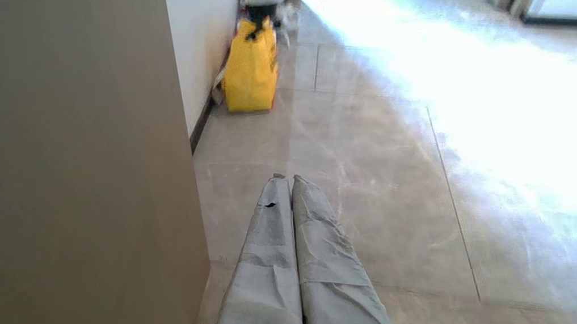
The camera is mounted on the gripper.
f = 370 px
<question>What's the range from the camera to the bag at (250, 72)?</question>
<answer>Approximately 1.194 meters</answer>
